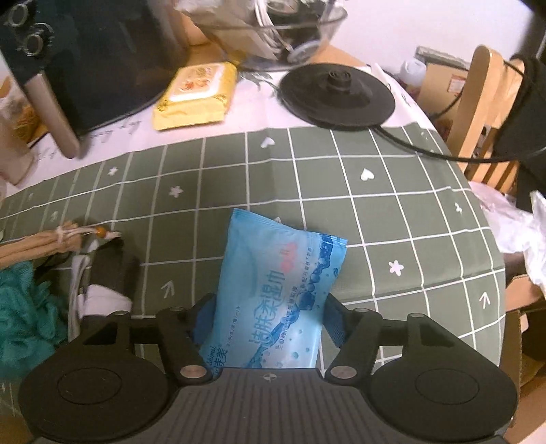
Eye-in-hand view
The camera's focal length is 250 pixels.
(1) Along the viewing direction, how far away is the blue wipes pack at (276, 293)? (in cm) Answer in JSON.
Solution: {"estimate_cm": 12.0}
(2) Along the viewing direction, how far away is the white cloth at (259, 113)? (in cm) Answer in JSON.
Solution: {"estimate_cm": 28.5}
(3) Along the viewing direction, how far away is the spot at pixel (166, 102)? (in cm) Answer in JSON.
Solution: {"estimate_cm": 25.5}
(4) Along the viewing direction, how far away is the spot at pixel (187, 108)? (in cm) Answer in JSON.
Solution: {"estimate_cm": 25.6}
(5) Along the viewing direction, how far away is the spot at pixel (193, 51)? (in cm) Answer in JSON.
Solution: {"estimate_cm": 38.5}
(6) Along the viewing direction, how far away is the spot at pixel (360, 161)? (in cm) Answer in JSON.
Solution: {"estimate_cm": 24.6}
